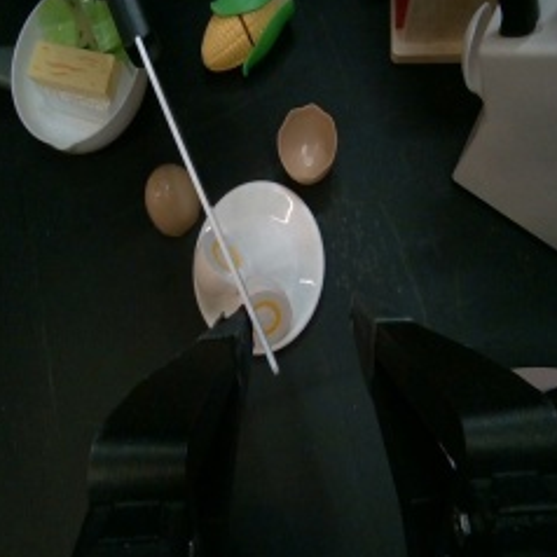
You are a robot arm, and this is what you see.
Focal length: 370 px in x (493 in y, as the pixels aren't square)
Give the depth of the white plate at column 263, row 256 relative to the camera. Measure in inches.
about 10.6 inches
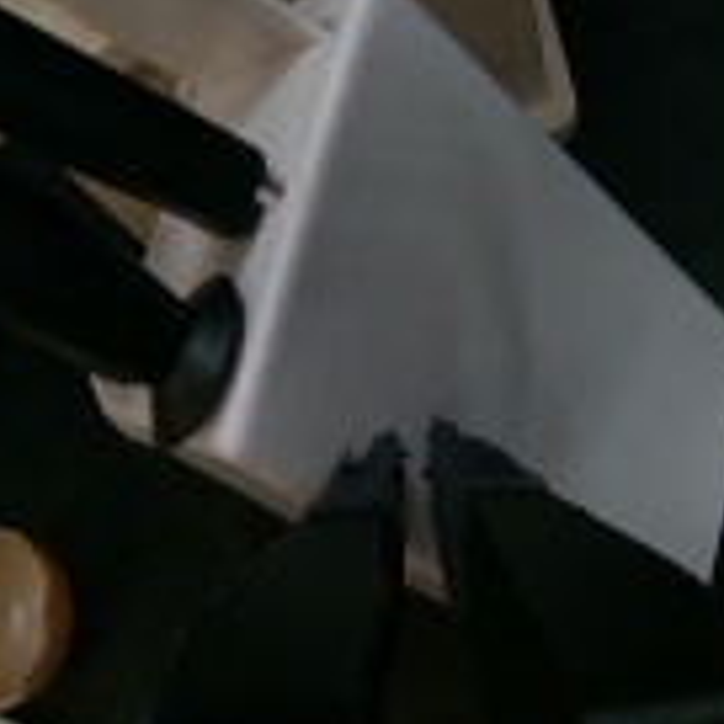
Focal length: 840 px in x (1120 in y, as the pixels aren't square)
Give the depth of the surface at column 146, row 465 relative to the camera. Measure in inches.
about 10.8 inches
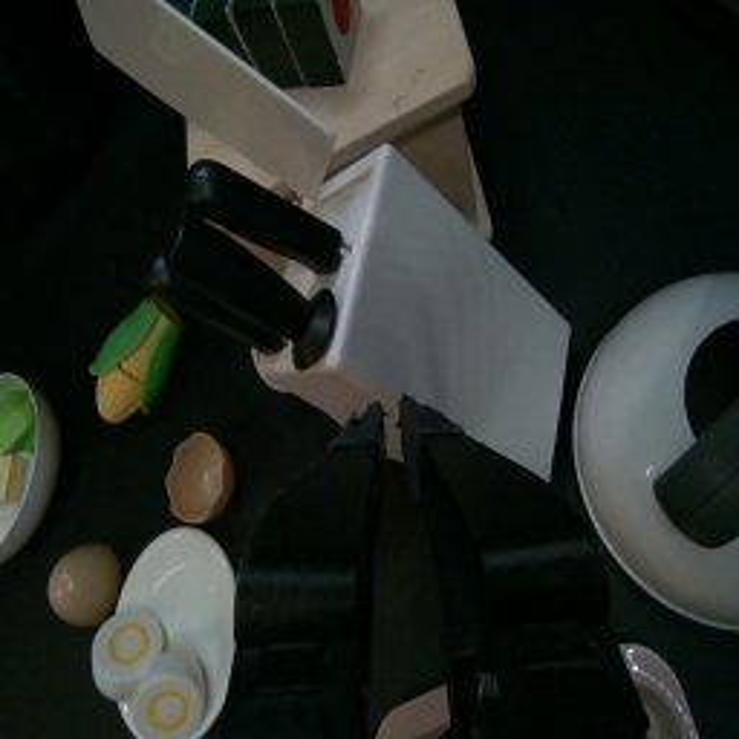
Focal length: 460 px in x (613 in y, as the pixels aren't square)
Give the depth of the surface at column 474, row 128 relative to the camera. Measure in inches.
about 11.6 inches
